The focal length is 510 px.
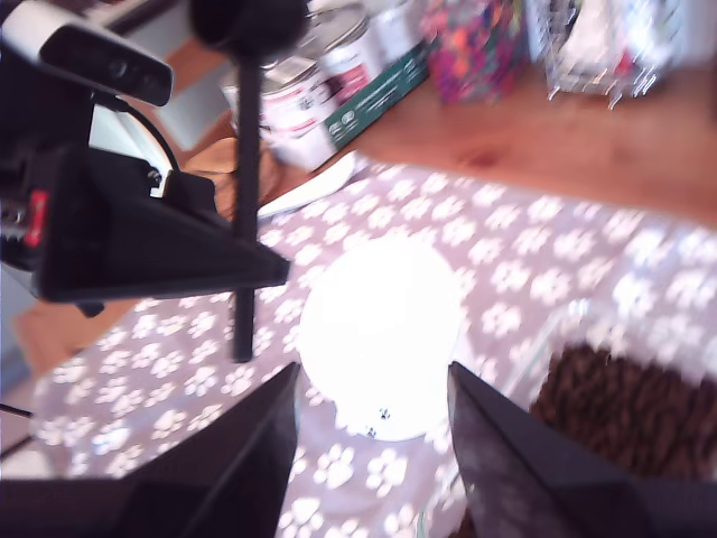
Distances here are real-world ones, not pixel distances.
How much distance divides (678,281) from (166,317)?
520 mm

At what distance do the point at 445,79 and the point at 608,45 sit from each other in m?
0.208

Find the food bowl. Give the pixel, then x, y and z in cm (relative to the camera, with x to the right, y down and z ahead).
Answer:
(382, 337), at (1.3, 5.3, 40.8)

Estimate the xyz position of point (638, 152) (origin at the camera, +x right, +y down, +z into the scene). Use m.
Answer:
(0.272, -0.119, 0.510)

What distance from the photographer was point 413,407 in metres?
0.370

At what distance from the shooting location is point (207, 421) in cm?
45.9

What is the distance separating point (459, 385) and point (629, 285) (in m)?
0.342

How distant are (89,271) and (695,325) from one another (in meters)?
0.383

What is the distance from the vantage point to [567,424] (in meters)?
0.310

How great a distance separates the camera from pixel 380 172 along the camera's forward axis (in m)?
0.656

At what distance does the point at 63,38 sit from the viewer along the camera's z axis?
0.212 metres

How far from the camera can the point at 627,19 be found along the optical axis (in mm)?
521

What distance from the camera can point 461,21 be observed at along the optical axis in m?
0.618

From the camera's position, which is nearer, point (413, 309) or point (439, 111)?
point (413, 309)

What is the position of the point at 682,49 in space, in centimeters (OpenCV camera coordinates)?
(34.7, -24.4, 55.7)

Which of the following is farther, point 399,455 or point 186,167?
point 186,167

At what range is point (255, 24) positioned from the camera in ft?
0.617

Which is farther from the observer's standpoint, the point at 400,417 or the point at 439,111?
the point at 439,111
